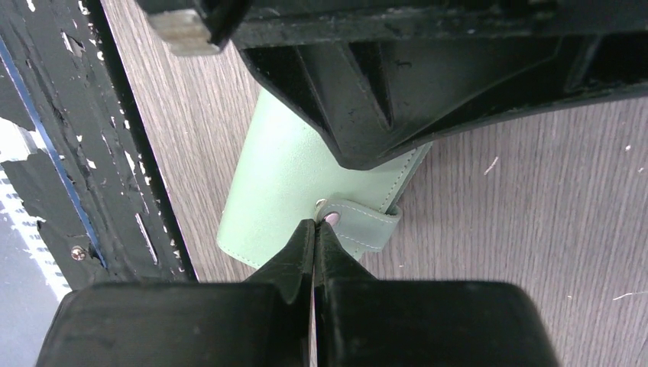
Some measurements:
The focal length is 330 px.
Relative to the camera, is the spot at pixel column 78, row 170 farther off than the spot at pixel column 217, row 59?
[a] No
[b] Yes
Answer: [b] Yes
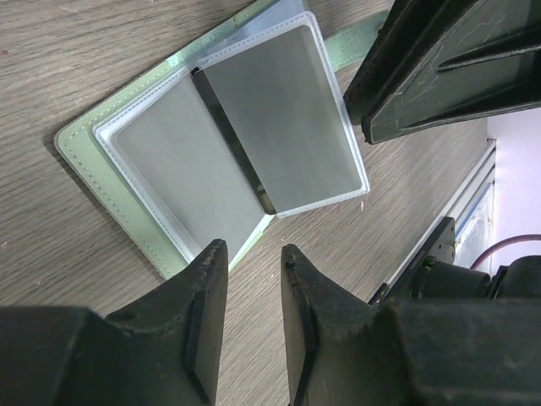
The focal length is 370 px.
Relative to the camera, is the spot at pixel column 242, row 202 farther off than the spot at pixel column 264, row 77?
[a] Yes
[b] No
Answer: [a] Yes
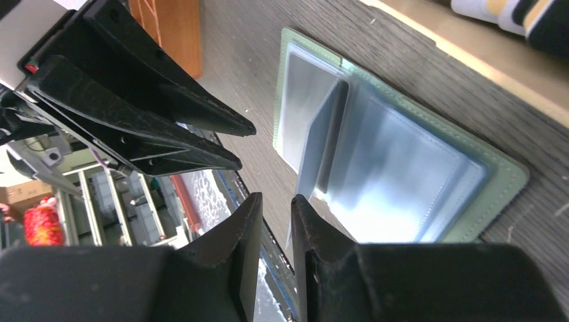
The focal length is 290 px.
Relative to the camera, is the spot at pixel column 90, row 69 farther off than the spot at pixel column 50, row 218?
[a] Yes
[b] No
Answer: [b] No
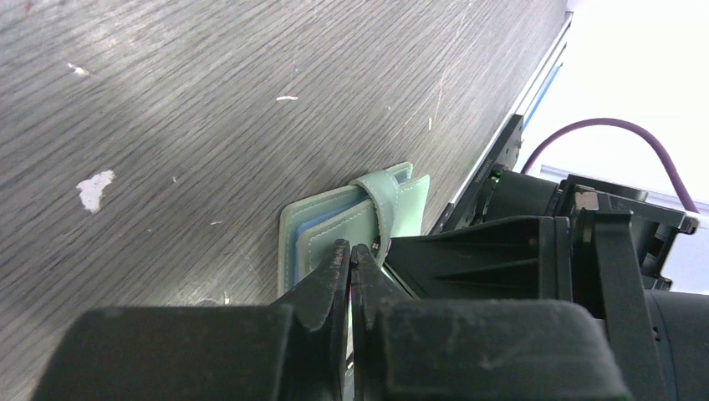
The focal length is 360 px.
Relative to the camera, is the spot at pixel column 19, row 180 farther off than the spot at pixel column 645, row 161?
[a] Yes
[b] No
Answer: [b] No
